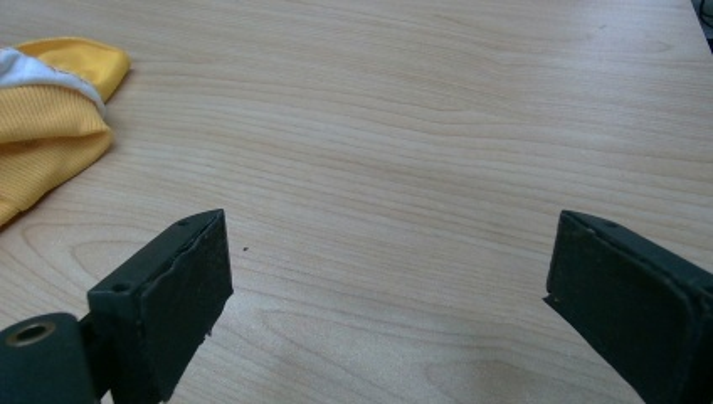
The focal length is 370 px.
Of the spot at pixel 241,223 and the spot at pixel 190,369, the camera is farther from the spot at pixel 241,223.
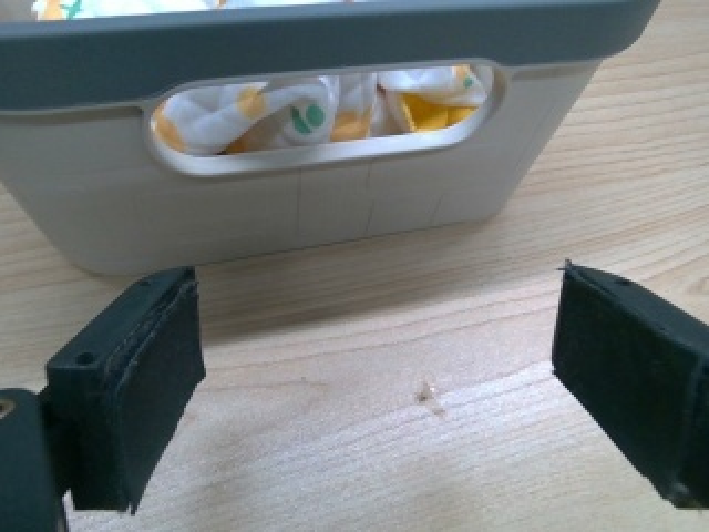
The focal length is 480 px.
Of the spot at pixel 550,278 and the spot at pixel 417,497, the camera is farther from the spot at pixel 550,278.
